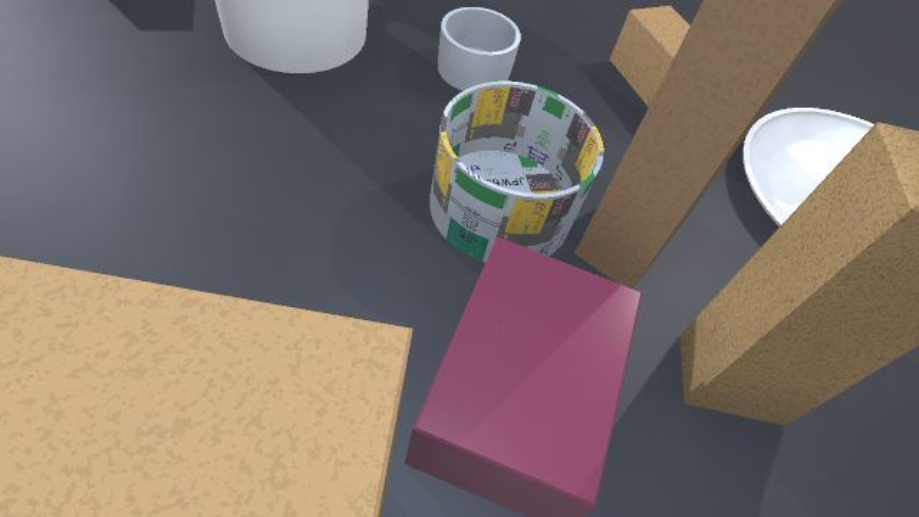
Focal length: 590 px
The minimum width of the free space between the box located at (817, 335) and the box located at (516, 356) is 3.2 centimetres.
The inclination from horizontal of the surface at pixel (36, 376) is 0 degrees.
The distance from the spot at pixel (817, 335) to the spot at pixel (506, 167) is 16.4 centimetres.
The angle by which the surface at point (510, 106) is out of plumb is 0 degrees.
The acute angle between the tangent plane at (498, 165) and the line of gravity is 90 degrees.
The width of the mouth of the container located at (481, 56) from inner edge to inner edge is 4.1 centimetres.
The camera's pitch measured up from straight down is 37 degrees.
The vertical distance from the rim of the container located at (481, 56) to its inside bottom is 2.5 centimetres.
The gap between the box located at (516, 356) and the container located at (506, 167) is 1.3 centimetres.
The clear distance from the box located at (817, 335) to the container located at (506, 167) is 6.8 centimetres.
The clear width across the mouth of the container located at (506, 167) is 6.9 centimetres.
